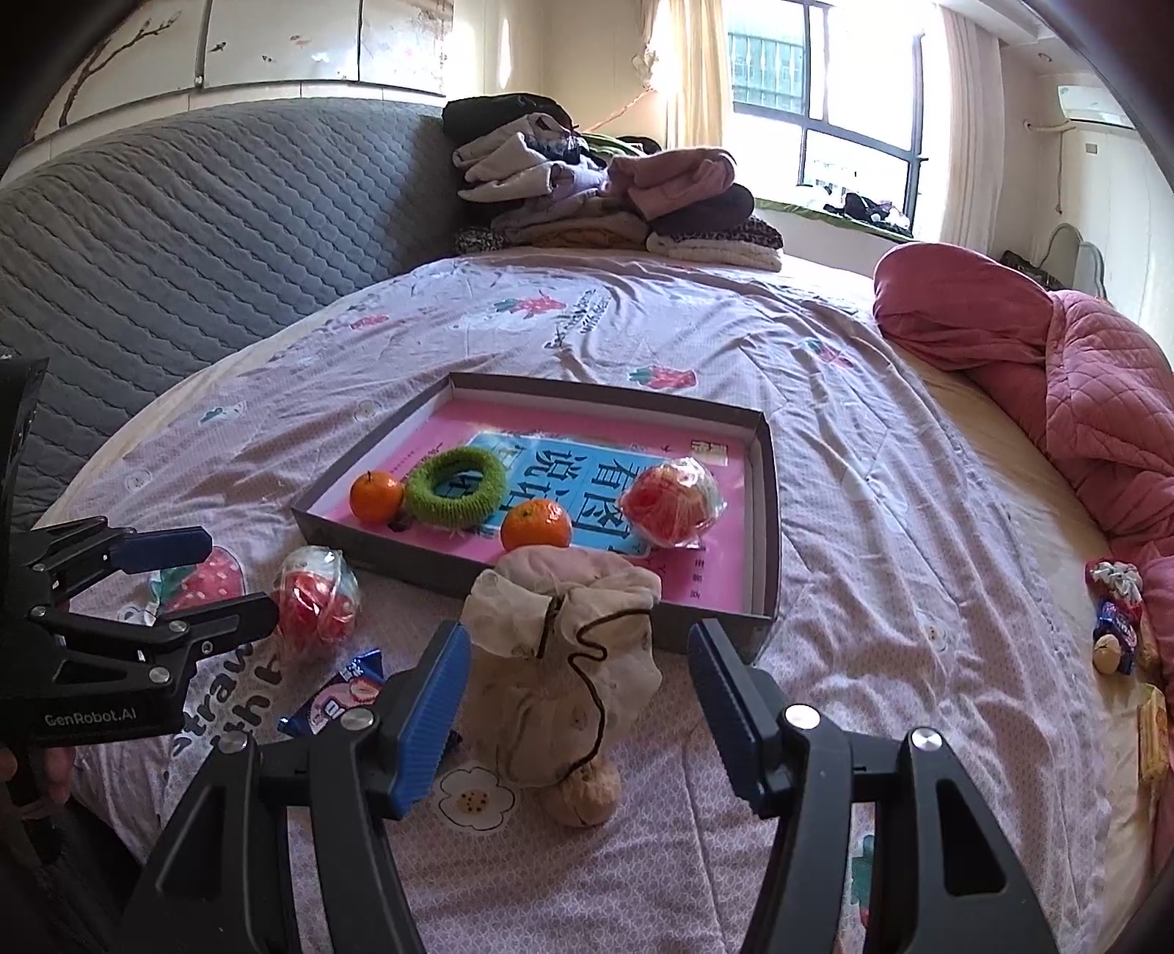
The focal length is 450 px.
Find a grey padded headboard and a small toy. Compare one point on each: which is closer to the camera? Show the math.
Grey padded headboard: pixel (328, 203), depth ≈ 73.9 cm
Small toy: pixel (670, 505), depth ≈ 23.3 cm
Compare the depths: 23.3 < 73.9
Closer: small toy
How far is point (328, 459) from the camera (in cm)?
35.8
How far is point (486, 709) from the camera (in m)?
0.170
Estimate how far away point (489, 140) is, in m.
1.040
